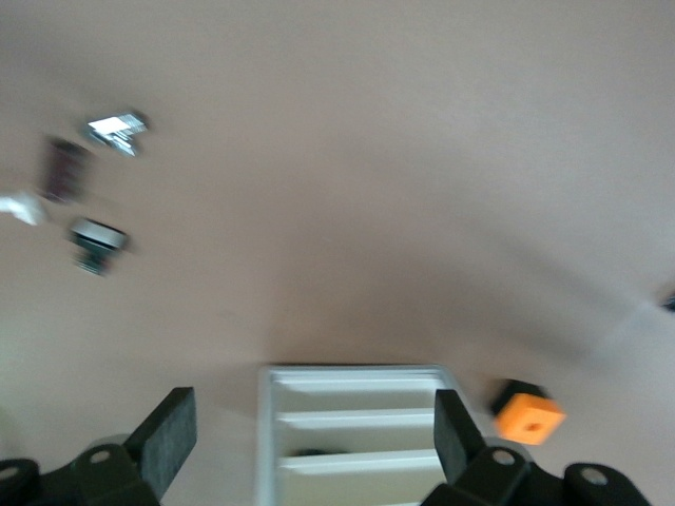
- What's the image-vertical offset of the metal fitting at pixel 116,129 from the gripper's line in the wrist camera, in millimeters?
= 171 up
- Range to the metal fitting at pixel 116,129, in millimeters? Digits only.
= 414
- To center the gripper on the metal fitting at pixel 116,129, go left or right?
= left
